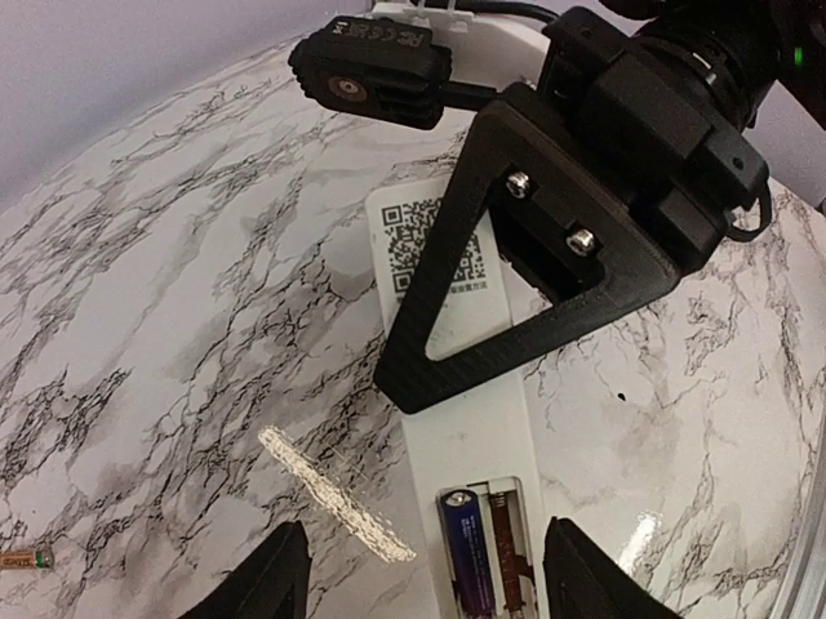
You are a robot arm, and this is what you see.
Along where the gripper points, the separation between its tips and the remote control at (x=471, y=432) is 28mm.
